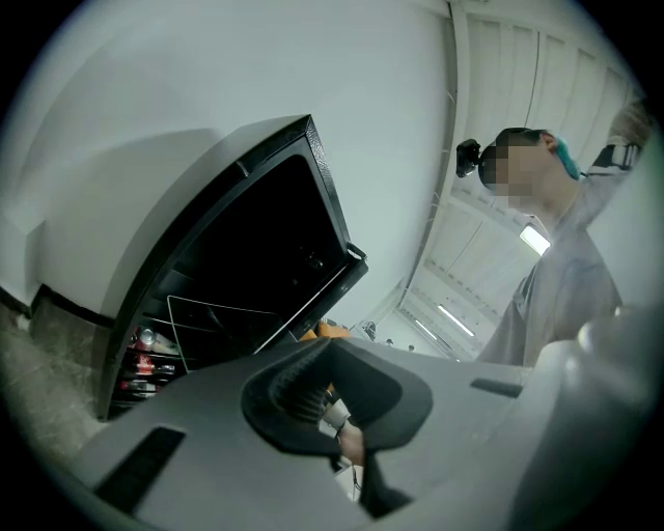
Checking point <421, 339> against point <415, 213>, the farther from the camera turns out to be point <421, 339>.
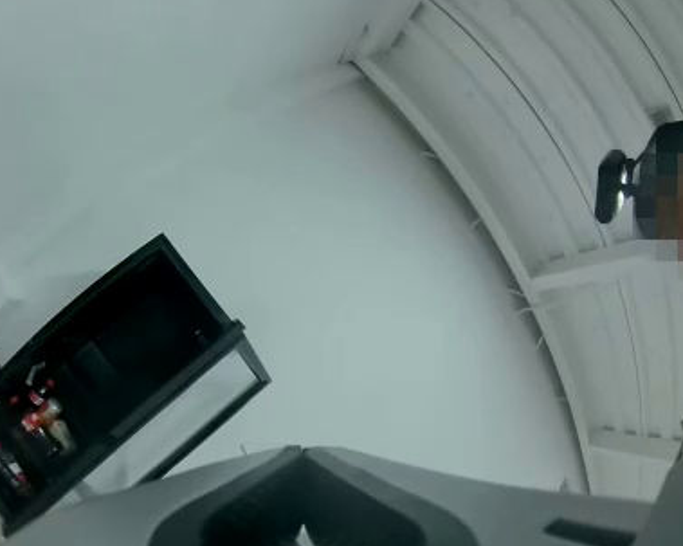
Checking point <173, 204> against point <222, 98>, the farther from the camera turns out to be point <222, 98>.
